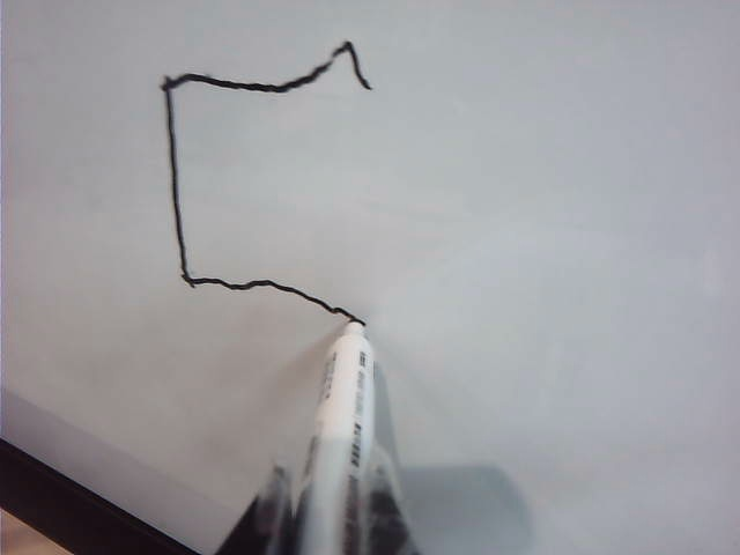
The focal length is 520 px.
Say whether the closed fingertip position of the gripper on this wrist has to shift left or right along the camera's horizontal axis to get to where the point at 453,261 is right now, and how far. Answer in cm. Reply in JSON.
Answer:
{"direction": "right", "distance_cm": 3.2}

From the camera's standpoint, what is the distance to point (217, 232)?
19.7 centimetres

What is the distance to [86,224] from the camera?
23.1 cm

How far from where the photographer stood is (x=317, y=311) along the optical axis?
0.630 ft

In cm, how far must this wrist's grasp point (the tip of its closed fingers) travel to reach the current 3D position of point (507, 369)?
8.6

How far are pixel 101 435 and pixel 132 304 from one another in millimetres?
126

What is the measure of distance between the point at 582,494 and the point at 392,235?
106 mm

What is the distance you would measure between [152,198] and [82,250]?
0.206ft

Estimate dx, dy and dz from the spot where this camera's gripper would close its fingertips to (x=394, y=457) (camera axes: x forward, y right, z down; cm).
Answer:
(11.2, 1.6, 3.5)

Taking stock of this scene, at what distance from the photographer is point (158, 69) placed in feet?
0.573

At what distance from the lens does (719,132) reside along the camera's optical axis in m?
0.113

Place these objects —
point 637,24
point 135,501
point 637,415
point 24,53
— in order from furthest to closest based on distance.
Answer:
point 135,501
point 24,53
point 637,415
point 637,24

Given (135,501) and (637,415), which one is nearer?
(637,415)

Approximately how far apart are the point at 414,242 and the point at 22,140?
181 mm

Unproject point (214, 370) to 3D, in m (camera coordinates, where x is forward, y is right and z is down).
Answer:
(0.237, -0.073, 0.043)

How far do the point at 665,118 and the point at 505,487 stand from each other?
13.3cm

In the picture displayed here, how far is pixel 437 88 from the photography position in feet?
0.447

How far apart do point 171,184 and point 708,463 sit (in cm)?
19.7

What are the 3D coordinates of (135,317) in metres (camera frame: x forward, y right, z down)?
(0.247, -0.113, 0.019)

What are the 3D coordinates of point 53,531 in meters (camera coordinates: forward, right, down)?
(0.366, -0.225, 0.178)

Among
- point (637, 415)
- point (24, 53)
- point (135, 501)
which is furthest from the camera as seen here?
point (135, 501)

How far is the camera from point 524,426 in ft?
0.567

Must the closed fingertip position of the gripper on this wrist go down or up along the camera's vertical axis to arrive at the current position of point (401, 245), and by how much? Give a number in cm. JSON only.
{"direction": "up", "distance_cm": 4.7}

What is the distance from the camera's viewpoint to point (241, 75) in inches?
6.36

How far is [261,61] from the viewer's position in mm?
156

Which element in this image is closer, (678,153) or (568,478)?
(678,153)

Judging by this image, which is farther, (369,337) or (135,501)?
(135,501)
